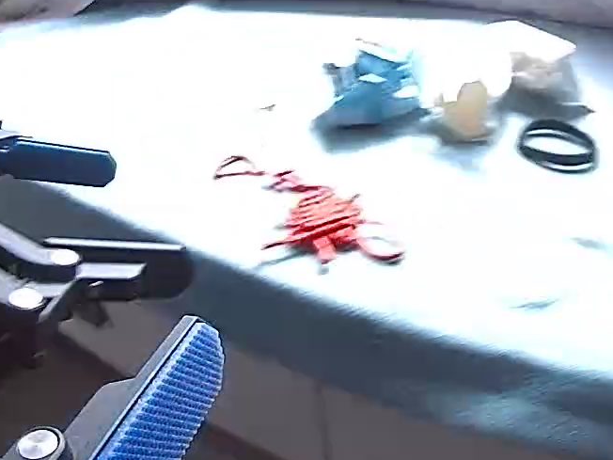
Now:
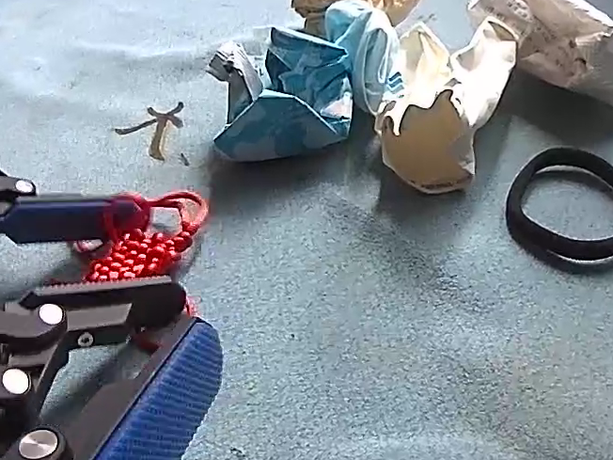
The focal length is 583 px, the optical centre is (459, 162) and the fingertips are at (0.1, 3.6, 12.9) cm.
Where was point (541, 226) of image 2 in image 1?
[541, 150]
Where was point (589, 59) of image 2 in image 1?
[557, 70]
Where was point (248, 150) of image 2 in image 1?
[348, 116]
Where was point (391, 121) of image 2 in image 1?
[445, 96]
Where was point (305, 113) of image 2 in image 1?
[386, 94]
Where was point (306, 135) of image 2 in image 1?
[384, 109]
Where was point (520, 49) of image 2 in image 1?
[513, 67]
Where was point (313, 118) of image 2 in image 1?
[390, 97]
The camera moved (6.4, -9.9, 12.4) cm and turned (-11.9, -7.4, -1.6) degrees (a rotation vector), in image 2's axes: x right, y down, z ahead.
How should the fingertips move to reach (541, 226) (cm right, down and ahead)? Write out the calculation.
In image 1: (541, 150)
Lens distortion: small
Corrected for the turn = (541, 150) rotated by (11.9, 7.4, 1.6) degrees = (625, 28)
Disparity in y = 28 - 226 = -198 px
Pixels from centre = 28 - 162 = -134 px
Depth = (focal length × move down - pixels from centre × move ahead) / disparity = (583 × (-9.9) - (-134) × 12.4) / (-198) = (-5771.7 - (-1661.6)) / (-198) = -4110.1 / (-198) = 20.8 cm
Right of the camera = (x - centre x) × depth / focal length = (541 - 459) × 20.8 / 583 = 2.9 cm
Down from the camera = (y - centre y) × depth / focal length = (226 - 162) × 20.8 / 583 = 2.3 cm
Offset = (right, down, depth) - fingertips = (2.9, 2.3, 20.8) - (0.1, 3.6, 12.9) = (2.8, -1.3, 7.9) cm
Between the fingers? no
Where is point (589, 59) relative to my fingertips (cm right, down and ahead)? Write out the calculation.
In image 1: (557, 70)
Lens distortion: small
Corrected for the turn = (557, 70) rotated by (11.9, 7.4, 1.6) degrees = (650, -61)
Disparity in y = -61 - 59 = -120 px
Pixels from centre = -61 - 162 = -223 px
Depth = (focal length × move down - pixels from centre × move ahead) / disparity = (583 × (-9.9) - (-223) × 12.4) / (-120) = (-5771.7 - (-2765.2)) / (-120) = -3006.5 / (-120) = 25.1 cm
Right of the camera ≈ 5.8 cm
Down from the camera ≈ -4.5 cm
Offset = (right, down, depth) - fingertips = (5.8, -4.5, 25.1) - (0.1, 3.6, 12.9) = (5.7, -8.1, 12.2) cm
Between the fingers? no
